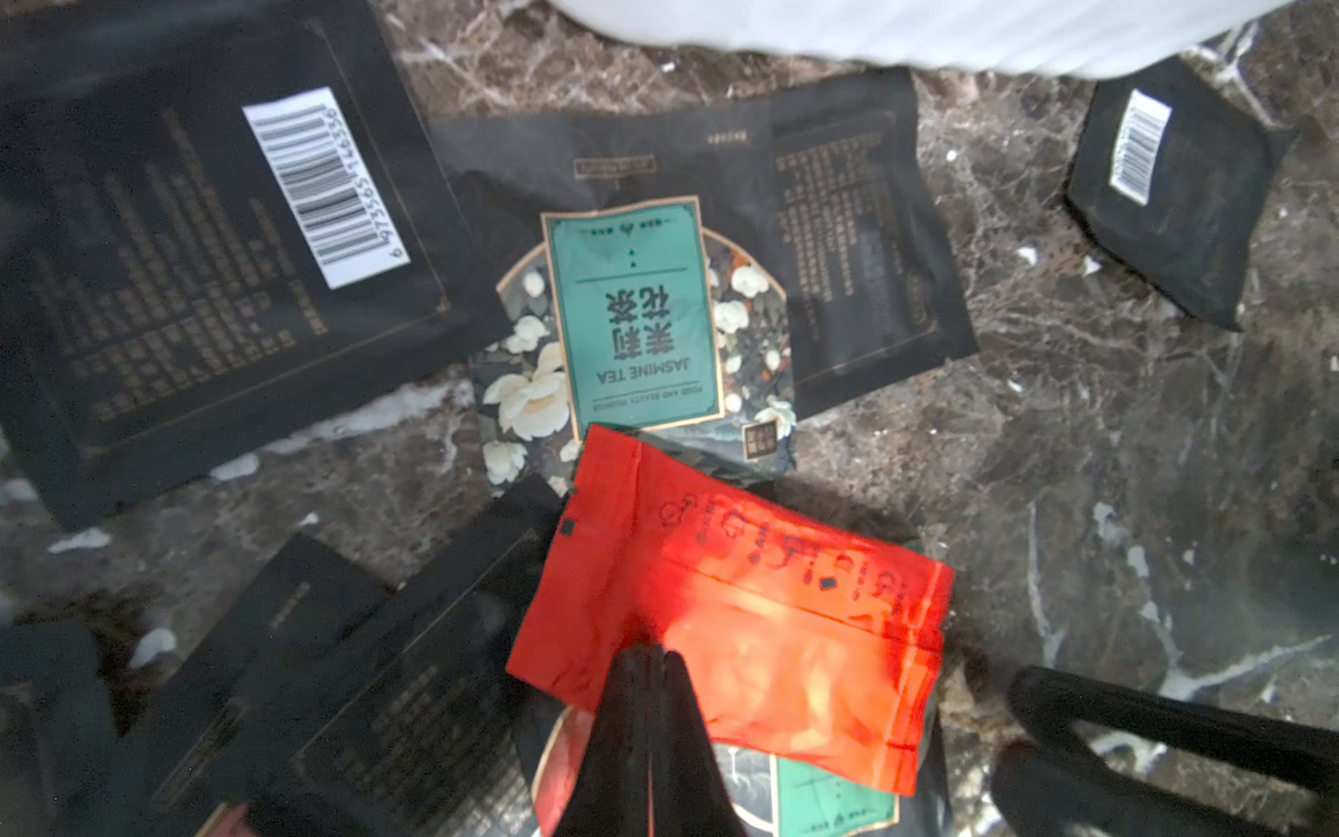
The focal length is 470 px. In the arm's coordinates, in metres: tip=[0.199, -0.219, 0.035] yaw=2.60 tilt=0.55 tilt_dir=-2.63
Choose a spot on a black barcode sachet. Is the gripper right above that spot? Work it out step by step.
Black barcode sachet: pixel (300, 126)
Going straight down, the gripper lands at: (634, 628)
Error right in the image: about -0.070 m
Error up in the image: about 0.103 m
Image right, in the arm's axes = (cos(yaw), sin(yaw)) = (cos(2.60), sin(2.60)) = (-0.857, 0.516)
Image up, in the arm's axes = (-sin(yaw), cos(yaw)) = (-0.516, -0.857)
Move = error right * image right + error up * image up = -0.070 * (-0.857, 0.516) + 0.103 * (-0.516, -0.857) = (0.007, -0.124) m
New position = tip + move = (0.199, -0.219) + (0.007, -0.124) = (0.206, -0.343) m
Distance to move = sqrt(0.007^2 + (-0.124)^2) = 0.124 m
Lined up (within 0.02 m)? 0.124 >= 0.02, so no
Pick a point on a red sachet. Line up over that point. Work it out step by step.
Red sachet: pixel (797, 612)
Going straight down, the gripper lands at: (634, 628)
Error right in the image: about 0.033 m
Error up in the image: about 0.007 m
Image right, in the arm's axes = (cos(yaw), sin(yaw)) = (cos(2.60), sin(2.60)) = (-0.857, 0.516)
Image up, in the arm's axes = (-sin(yaw), cos(yaw)) = (-0.516, -0.857)
Move = error right * image right + error up * image up = 0.033 * (-0.857, 0.516) + 0.007 * (-0.516, -0.857) = (-0.032, 0.011) m
New position = tip + move = (0.199, -0.219) + (-0.032, 0.011) = (0.167, -0.208) m
Distance to move = sqrt((-0.032)^2 + 0.011^2) = 0.034 m
Lined up to begin with (within 0.02 m)? 0.034 >= 0.02, so no
